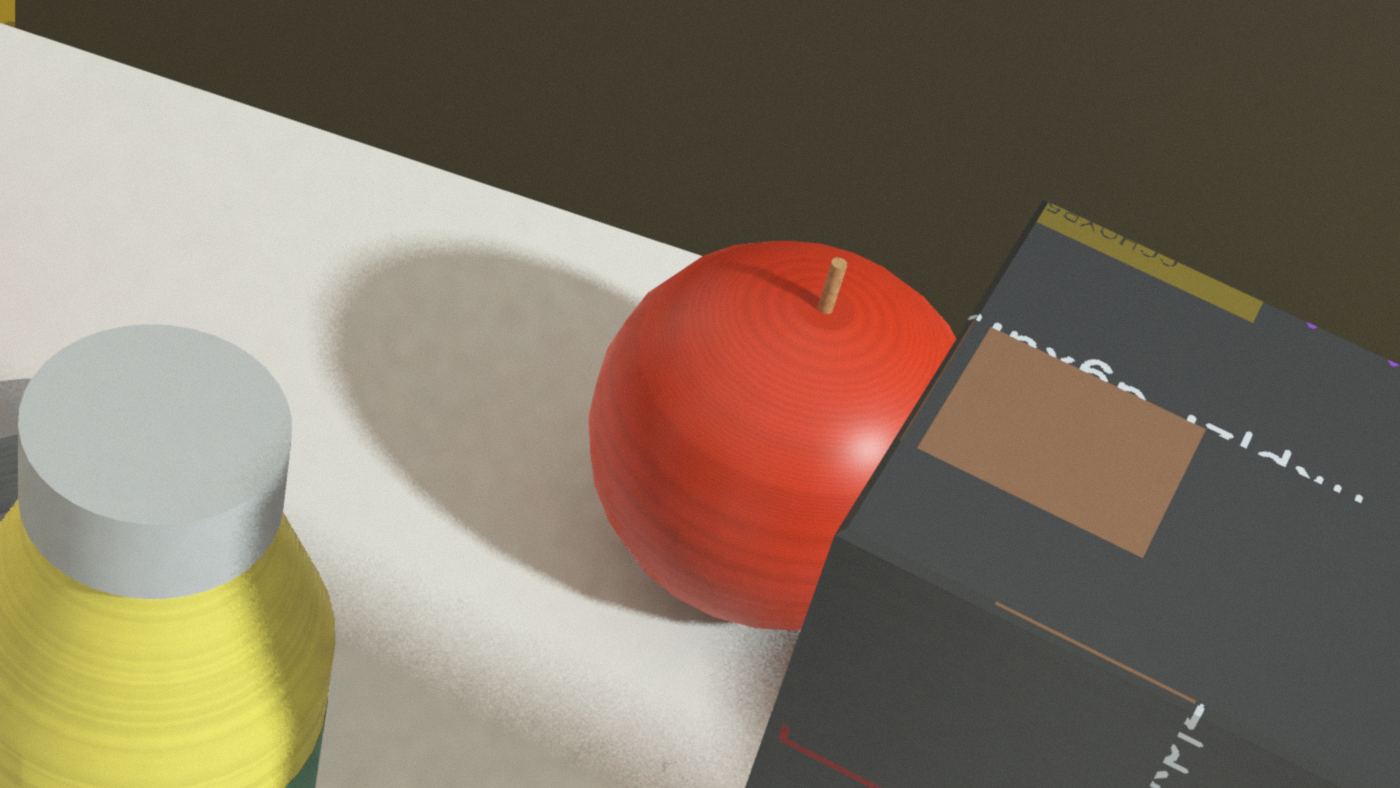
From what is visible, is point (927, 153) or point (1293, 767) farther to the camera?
point (927, 153)

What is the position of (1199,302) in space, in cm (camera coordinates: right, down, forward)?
(5.2, -0.9, 27.0)

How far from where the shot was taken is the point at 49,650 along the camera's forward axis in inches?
11.71

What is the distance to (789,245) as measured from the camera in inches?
16.98

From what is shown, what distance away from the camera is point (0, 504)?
43.2cm

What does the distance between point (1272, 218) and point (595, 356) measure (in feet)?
1.183

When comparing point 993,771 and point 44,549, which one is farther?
point 44,549

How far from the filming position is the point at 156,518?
282 mm

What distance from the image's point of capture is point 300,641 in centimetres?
31.1

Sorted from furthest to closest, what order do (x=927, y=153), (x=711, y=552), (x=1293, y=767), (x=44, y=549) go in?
(x=927, y=153) > (x=711, y=552) > (x=44, y=549) > (x=1293, y=767)

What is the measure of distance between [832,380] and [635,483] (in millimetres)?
36

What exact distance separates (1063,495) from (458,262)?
261 mm

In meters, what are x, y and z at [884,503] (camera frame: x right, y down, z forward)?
(0.017, 0.010, 0.243)

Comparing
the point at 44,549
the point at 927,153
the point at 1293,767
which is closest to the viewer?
the point at 1293,767

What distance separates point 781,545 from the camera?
41.0cm

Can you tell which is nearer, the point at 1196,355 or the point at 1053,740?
the point at 1053,740

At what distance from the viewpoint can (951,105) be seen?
789mm

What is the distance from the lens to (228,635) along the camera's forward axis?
0.983 feet

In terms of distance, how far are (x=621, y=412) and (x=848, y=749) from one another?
0.167 m

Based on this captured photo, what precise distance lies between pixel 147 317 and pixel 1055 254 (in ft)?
0.789

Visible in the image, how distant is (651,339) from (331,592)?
0.229 ft

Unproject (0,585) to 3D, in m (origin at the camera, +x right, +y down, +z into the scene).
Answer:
(-0.081, 0.022, 0.302)

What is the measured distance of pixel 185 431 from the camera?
0.956 feet
